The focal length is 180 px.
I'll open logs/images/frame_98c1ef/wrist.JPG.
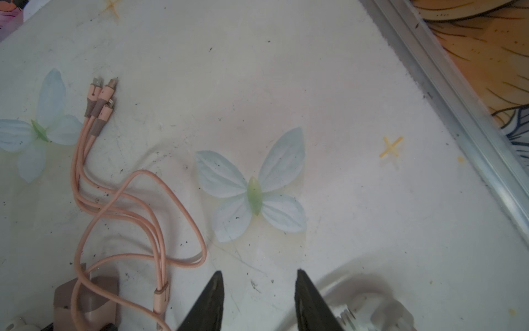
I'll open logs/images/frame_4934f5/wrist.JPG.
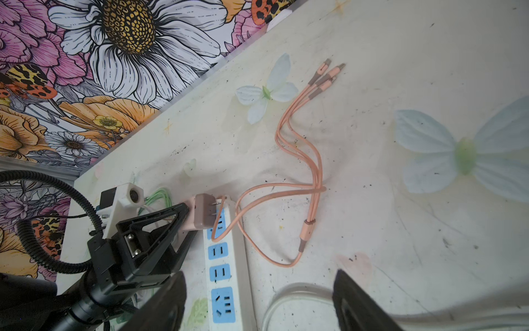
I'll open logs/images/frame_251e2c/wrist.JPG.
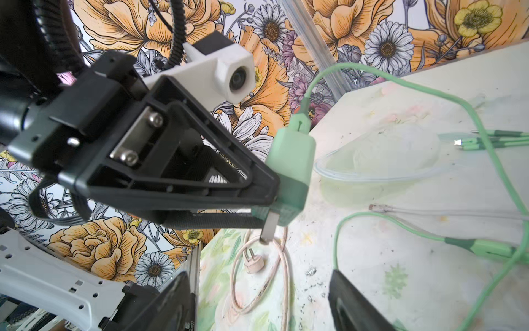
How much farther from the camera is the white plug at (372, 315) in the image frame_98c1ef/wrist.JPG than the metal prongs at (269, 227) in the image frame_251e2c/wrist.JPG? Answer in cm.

3.2

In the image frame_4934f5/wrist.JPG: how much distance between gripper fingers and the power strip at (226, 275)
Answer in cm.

15.3

